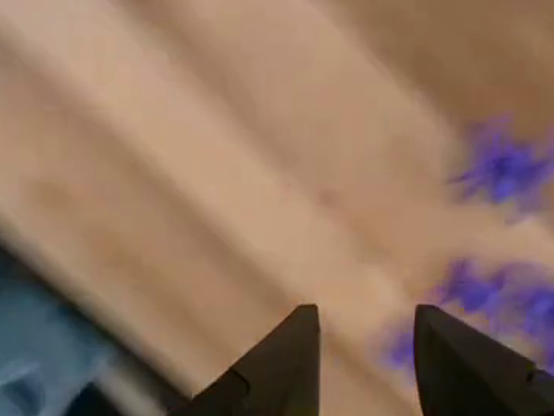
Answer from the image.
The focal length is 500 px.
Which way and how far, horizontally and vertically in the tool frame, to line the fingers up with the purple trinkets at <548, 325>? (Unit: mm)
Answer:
The gripper should go 62mm right and 28mm down.
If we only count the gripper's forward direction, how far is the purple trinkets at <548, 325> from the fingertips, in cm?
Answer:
4.7cm forward.
